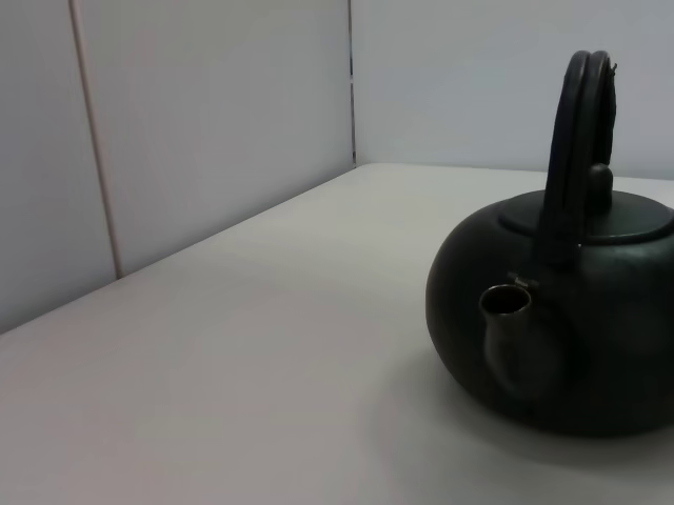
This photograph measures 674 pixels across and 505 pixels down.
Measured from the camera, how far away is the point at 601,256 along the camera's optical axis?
9.73 inches

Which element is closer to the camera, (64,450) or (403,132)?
(64,450)

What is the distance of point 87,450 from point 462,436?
0.166m

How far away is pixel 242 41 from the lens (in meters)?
0.582

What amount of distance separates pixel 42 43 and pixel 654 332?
379mm

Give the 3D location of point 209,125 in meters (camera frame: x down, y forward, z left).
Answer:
(-0.112, 0.555, 0.104)

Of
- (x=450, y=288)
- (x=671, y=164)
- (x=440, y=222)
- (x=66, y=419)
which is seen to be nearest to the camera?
(x=450, y=288)

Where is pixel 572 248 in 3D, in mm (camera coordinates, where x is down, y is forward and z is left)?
(-2, 246, -92)

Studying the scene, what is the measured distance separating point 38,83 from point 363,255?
0.254 metres

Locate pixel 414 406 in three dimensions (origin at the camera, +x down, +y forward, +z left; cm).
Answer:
(7.2, 30.5, -4.0)

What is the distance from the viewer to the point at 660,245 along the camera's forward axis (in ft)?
0.828

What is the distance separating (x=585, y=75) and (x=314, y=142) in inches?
19.17

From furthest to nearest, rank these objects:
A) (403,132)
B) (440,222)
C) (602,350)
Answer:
1. (403,132)
2. (440,222)
3. (602,350)

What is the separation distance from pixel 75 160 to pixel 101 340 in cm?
13.1

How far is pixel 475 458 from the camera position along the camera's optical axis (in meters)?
0.269

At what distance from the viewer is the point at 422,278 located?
45.1cm

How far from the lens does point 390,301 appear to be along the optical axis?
0.418m

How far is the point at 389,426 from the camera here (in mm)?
292

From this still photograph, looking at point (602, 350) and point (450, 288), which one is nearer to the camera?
point (602, 350)

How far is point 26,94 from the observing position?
40.1 cm

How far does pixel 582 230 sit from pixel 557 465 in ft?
0.313

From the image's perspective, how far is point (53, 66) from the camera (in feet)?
1.363
